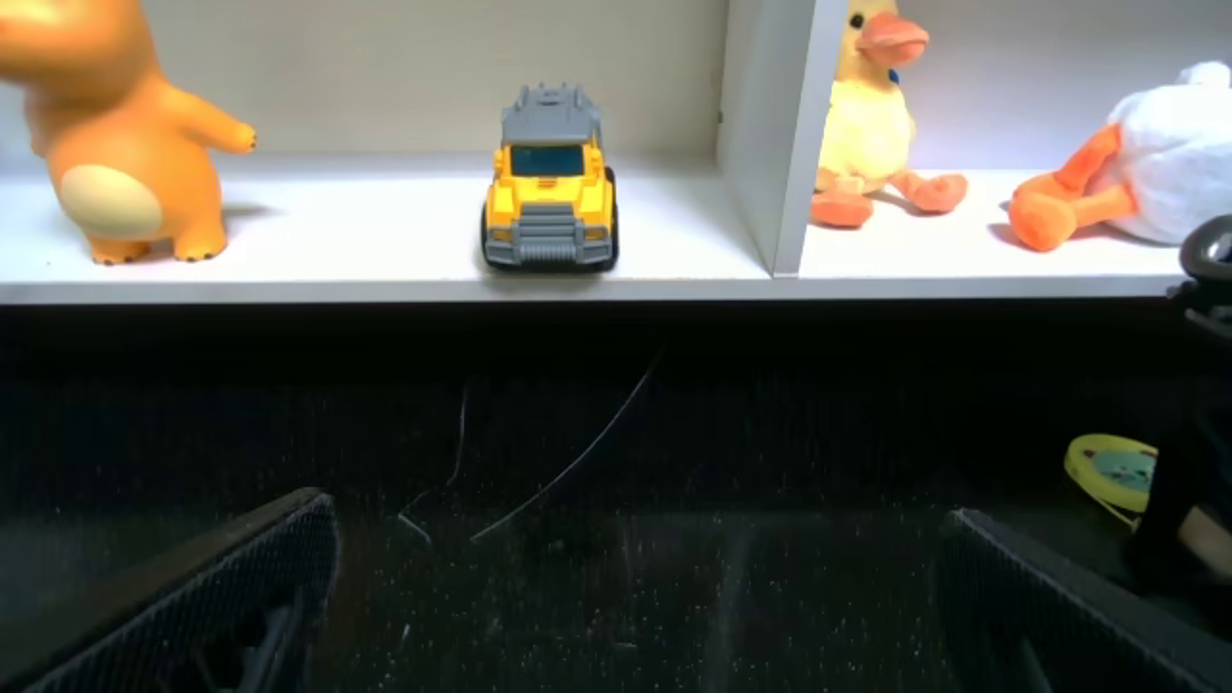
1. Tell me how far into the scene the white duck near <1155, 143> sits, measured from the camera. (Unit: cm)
Maybe 29.6 cm.
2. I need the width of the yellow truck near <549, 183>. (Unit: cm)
roughly 5.4 cm
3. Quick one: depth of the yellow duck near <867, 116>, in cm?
33.7 cm.
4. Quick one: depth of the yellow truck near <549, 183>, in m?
I'd estimate 0.275 m.
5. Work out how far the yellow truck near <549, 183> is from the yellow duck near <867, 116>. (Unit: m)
roughly 0.186 m
